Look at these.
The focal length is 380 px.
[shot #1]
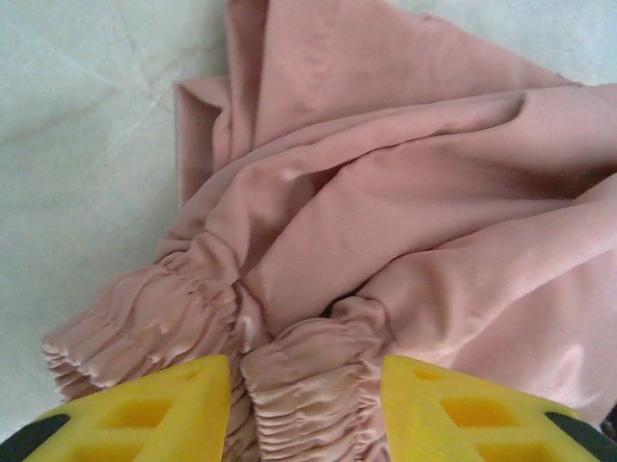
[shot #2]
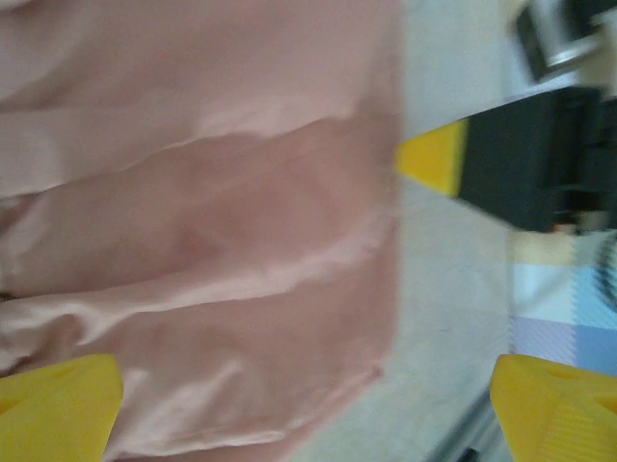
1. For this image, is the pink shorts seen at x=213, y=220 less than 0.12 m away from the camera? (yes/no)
no
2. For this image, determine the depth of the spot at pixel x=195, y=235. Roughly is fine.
about 0.18 m
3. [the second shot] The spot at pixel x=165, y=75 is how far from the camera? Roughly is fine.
about 0.17 m
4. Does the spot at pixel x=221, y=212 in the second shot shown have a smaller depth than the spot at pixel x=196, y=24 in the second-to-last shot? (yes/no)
no
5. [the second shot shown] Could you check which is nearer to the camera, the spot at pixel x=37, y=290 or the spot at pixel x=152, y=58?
the spot at pixel x=37, y=290
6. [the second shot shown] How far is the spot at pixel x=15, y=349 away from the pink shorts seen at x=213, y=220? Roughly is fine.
about 0.09 m
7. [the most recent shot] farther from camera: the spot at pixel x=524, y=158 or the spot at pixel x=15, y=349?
the spot at pixel x=524, y=158
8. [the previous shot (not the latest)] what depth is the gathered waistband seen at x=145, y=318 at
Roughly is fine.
about 0.09 m
